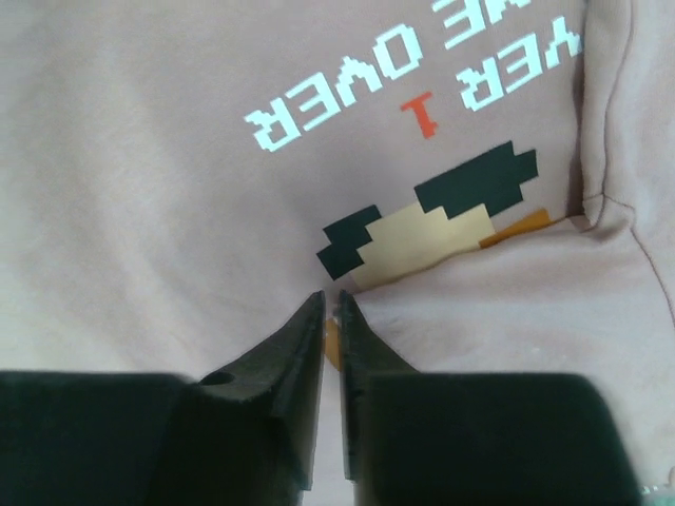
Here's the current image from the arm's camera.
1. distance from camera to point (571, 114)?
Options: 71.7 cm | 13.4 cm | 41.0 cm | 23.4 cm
13.4 cm
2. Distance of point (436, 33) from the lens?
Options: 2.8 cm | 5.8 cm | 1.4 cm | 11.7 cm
11.7 cm
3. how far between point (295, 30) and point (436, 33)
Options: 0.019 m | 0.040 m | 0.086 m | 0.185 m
0.040 m
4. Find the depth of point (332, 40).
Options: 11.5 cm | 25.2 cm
11.5 cm
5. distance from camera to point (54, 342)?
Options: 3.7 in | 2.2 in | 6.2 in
6.2 in
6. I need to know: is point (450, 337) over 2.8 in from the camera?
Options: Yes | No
Yes
